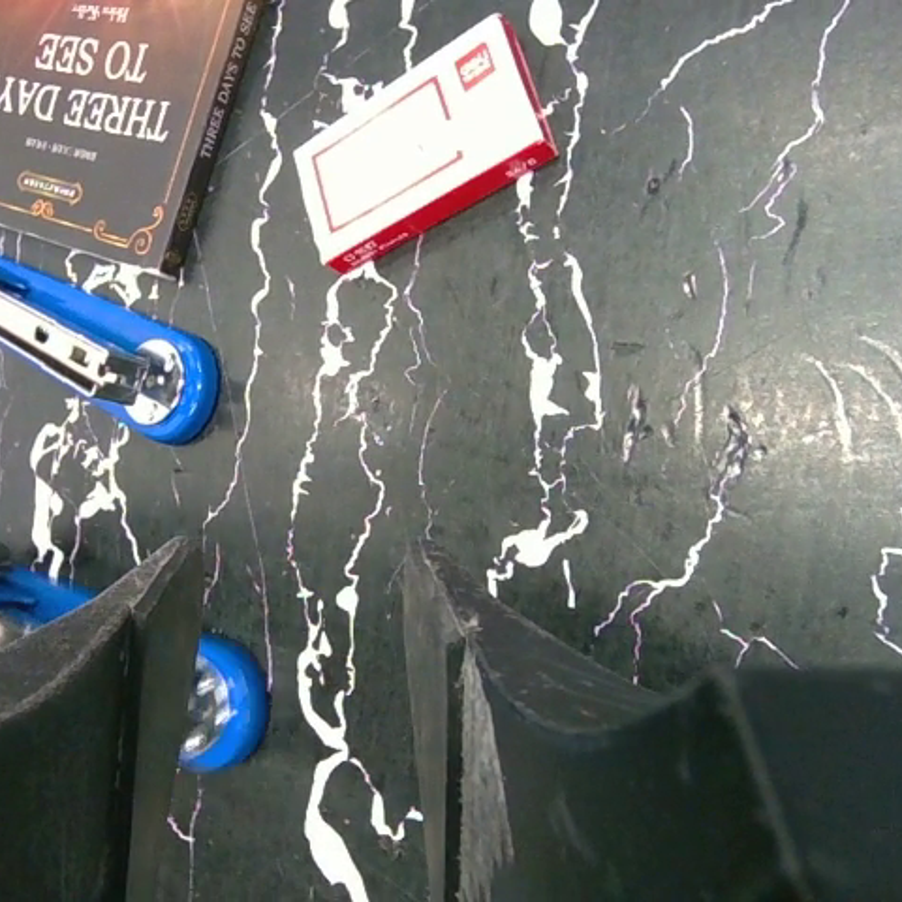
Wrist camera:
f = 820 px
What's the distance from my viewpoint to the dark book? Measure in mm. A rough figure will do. 300 millimetres
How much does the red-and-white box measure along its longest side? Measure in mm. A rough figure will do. 68 millimetres
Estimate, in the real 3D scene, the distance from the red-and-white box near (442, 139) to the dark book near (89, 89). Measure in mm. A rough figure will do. 158 millimetres
